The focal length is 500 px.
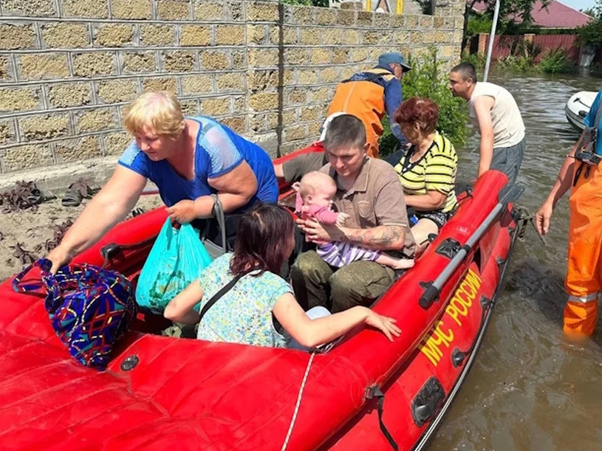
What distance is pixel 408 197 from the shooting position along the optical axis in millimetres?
3481

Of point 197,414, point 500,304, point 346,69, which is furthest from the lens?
point 346,69

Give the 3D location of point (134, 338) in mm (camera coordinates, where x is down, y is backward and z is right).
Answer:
(516, -2324, -762)

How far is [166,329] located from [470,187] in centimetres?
302

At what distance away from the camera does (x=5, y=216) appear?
15.3ft

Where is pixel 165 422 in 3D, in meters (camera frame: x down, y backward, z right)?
(0.67, -1.73, -0.46)

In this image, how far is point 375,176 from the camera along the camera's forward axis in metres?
2.72

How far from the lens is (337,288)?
2.68 metres

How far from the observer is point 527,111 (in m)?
13.2

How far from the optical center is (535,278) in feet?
15.4

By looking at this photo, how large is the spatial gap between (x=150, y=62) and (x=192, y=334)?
373 cm

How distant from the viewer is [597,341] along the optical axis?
360 cm

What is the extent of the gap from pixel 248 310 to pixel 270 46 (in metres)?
5.01

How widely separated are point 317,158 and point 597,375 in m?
2.43

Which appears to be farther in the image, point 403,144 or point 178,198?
point 403,144

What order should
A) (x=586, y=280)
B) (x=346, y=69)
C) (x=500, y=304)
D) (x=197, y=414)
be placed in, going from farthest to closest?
1. (x=346, y=69)
2. (x=500, y=304)
3. (x=586, y=280)
4. (x=197, y=414)

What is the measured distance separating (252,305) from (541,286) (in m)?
3.47

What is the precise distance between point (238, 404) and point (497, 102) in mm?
3596

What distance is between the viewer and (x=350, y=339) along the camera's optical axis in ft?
6.96

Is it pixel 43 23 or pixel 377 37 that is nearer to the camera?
pixel 43 23

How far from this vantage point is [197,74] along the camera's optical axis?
19.3ft

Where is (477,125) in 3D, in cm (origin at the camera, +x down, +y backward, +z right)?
(-81, -407, 144)

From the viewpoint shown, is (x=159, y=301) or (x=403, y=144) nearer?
(x=159, y=301)
